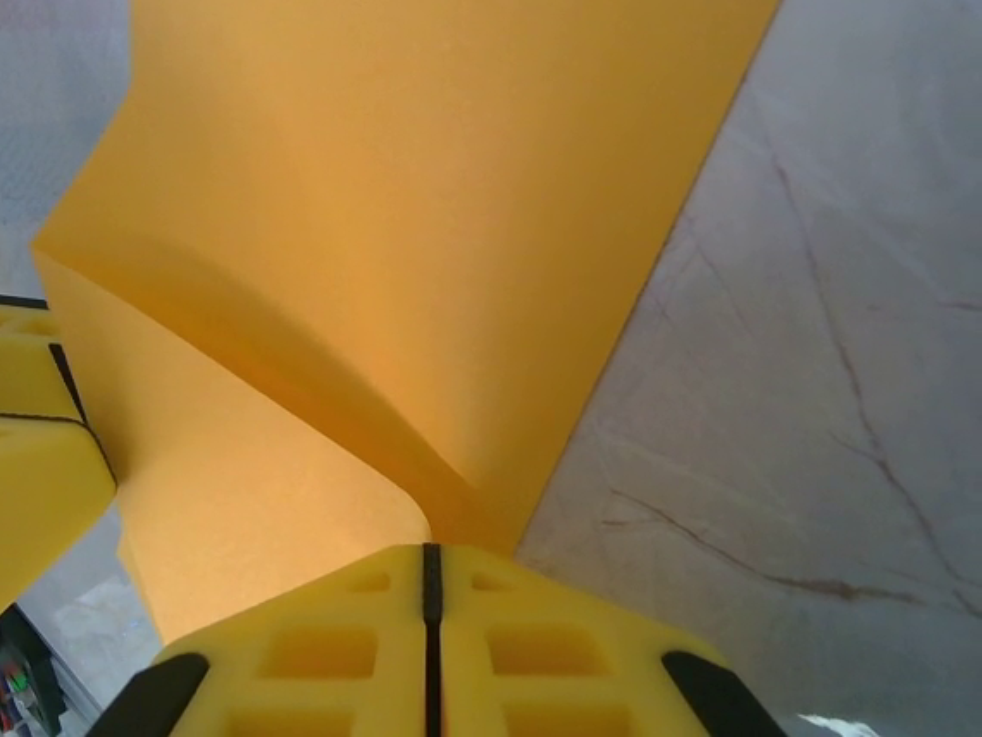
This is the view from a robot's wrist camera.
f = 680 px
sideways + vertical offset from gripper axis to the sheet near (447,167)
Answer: 0.001 m right, 0.054 m up
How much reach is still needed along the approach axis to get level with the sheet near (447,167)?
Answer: 1 centimetre
